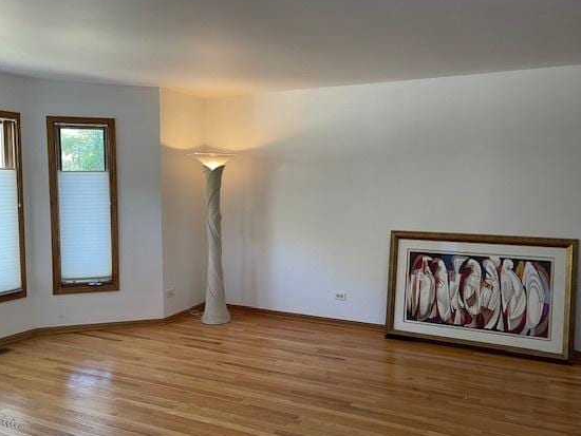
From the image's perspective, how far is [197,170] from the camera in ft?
18.4

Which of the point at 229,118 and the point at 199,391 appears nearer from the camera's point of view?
the point at 199,391

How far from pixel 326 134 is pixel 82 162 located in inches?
95.9

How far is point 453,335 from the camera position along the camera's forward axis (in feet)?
14.8

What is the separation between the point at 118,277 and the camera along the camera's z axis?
4.99 m

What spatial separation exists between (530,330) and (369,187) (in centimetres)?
192

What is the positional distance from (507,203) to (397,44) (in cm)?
187

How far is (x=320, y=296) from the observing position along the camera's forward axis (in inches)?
207

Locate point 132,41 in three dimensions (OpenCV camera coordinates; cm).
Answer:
(-105, -117, 330)

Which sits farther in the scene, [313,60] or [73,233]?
[73,233]

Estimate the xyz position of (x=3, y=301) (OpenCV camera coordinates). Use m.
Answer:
(-2.62, 0.76, 4.49)

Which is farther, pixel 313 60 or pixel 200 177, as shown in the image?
pixel 200 177

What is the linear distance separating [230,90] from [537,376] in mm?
3803

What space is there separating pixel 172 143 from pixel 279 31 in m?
2.47

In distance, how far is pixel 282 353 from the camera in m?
4.33

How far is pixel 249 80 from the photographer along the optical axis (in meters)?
4.60

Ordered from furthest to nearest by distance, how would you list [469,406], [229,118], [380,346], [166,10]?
[229,118]
[380,346]
[469,406]
[166,10]

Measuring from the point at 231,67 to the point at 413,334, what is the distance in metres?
2.91

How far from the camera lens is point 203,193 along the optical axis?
5746 mm

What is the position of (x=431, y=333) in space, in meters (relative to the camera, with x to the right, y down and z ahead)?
(1.31, 1.07, 4.61)

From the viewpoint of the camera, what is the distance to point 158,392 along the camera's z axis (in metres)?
3.51

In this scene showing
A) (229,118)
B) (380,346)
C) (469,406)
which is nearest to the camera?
(469,406)

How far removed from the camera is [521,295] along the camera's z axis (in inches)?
170
